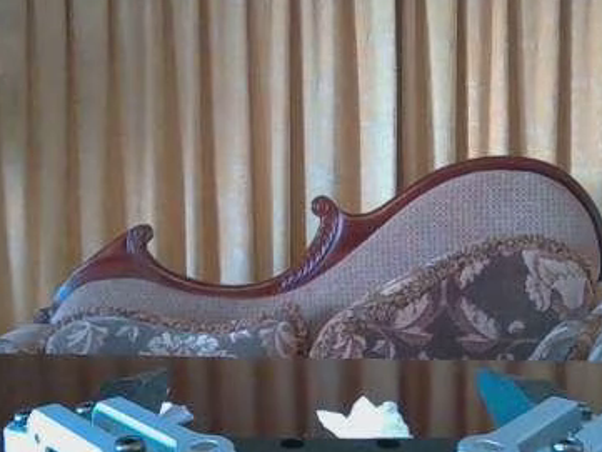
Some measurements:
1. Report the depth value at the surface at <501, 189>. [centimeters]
185 centimeters, roughly.
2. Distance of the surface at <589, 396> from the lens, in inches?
The camera is 24 inches from the surface at <589, 396>.
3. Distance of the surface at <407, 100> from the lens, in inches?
I'd estimate 95 inches.
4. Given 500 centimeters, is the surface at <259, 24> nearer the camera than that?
Yep.
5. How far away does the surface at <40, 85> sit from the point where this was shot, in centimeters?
It's 255 centimeters away.
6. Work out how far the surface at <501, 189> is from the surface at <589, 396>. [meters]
Roughly 1.30 meters in a straight line.
